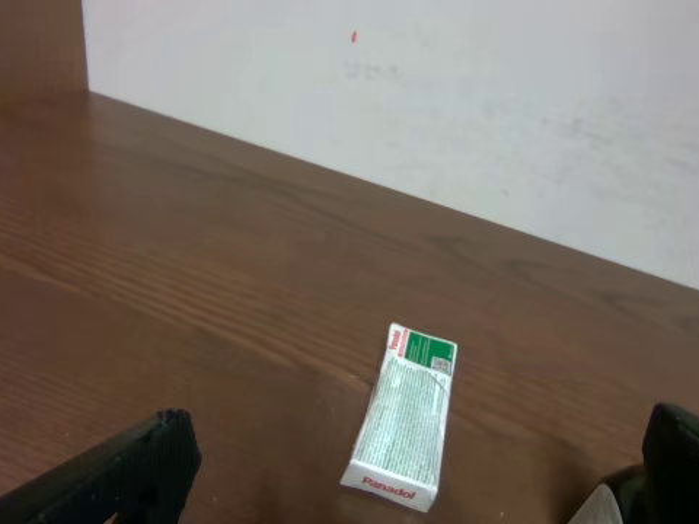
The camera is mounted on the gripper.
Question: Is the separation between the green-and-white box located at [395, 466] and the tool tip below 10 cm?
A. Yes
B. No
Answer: B

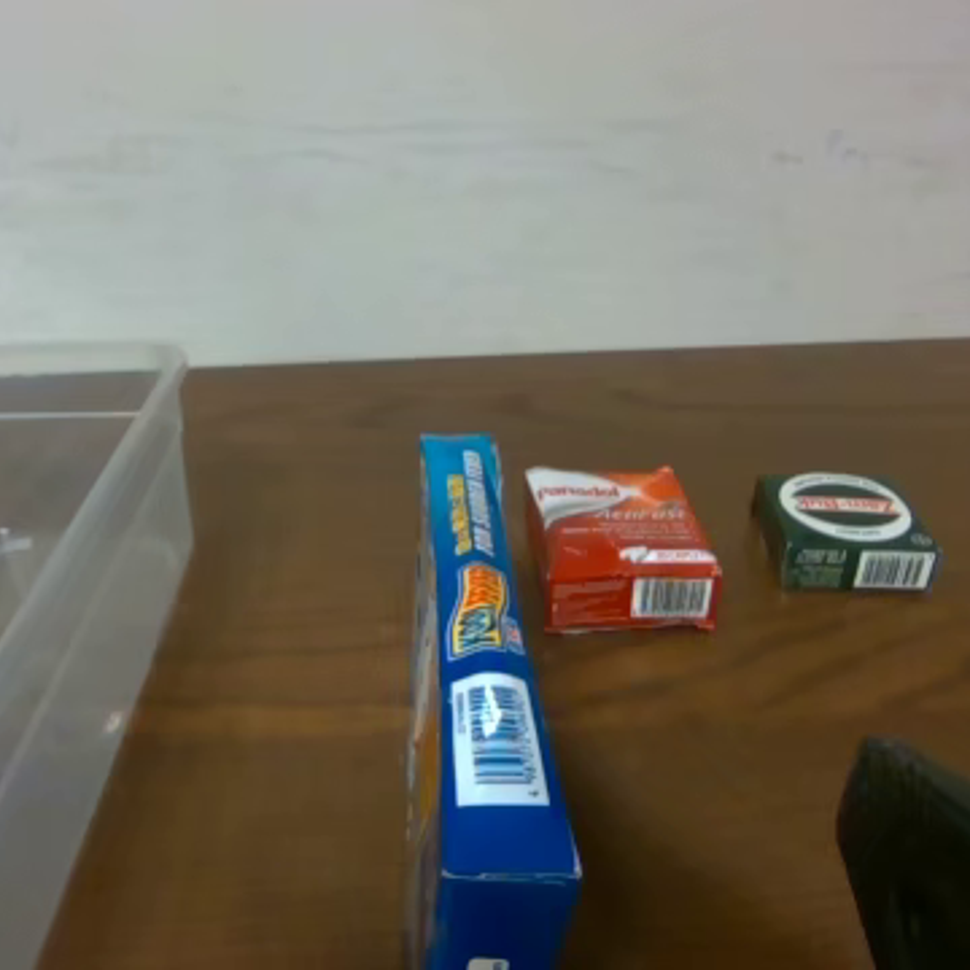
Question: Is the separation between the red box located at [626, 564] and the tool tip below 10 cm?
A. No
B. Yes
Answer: A

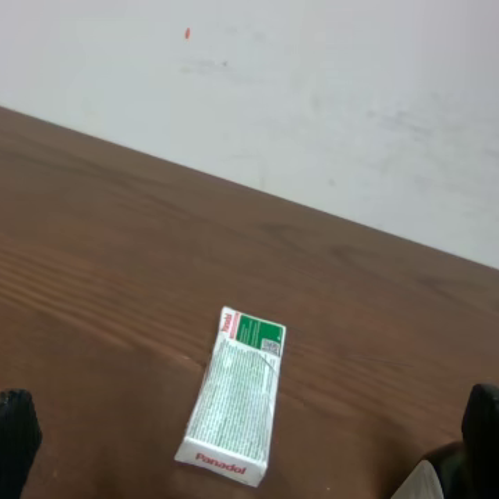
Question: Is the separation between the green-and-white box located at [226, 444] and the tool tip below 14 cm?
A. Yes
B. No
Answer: B

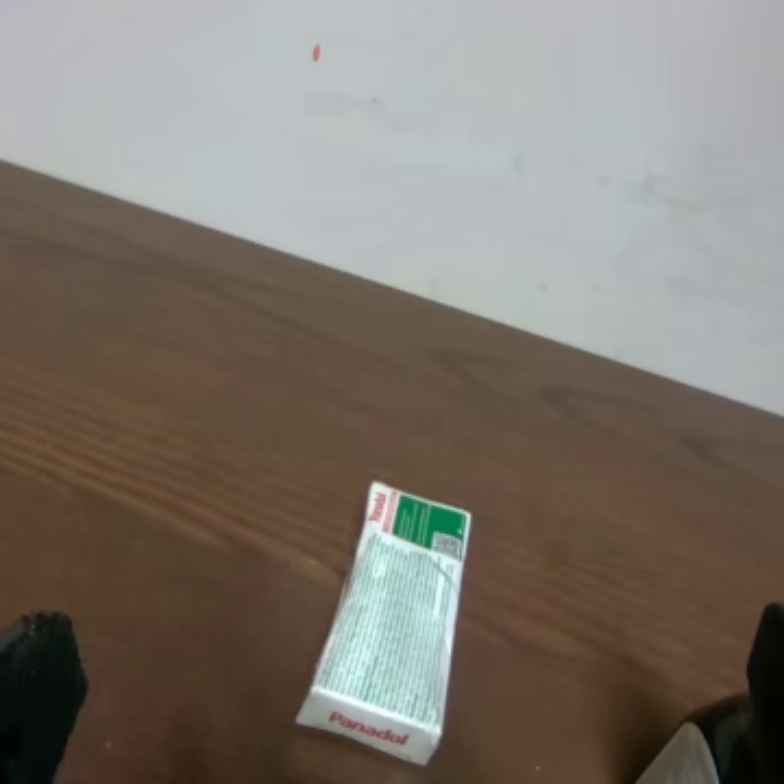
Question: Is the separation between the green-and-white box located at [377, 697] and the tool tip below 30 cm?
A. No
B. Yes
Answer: B

